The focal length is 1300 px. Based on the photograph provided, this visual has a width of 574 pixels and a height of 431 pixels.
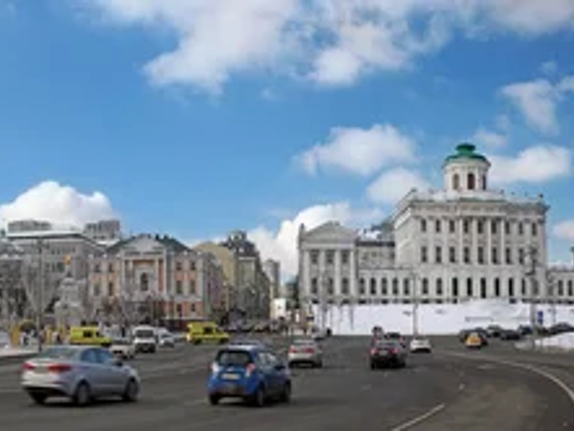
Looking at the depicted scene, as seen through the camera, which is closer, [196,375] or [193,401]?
[193,401]

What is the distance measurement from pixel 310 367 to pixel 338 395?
24.7 m

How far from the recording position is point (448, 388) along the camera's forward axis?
36.5 m

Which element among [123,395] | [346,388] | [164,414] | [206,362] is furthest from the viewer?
[206,362]

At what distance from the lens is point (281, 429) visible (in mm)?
21215

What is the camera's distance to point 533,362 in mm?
62020

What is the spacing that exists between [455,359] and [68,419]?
4517cm

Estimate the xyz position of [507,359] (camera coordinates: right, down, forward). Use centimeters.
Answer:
(1126, 738, 6591)

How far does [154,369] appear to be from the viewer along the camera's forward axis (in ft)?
184

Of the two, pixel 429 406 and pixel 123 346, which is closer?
pixel 429 406

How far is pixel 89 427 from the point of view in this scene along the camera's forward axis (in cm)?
2171

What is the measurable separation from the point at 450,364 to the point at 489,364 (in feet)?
5.95

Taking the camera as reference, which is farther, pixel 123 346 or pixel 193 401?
pixel 123 346

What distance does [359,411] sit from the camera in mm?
26027

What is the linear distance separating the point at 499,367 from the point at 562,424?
106 feet

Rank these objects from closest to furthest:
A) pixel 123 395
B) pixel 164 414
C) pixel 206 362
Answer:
pixel 164 414
pixel 123 395
pixel 206 362

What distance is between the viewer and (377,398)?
3109cm

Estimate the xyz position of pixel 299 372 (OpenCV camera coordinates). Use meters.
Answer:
(0.52, 6.11, 50.84)

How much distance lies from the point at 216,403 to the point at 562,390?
409 inches

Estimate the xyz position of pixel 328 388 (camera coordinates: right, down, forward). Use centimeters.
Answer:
(118, 490, 3703)

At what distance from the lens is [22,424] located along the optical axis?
22325mm

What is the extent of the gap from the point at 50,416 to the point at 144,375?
25677mm

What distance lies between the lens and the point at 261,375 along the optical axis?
27869mm
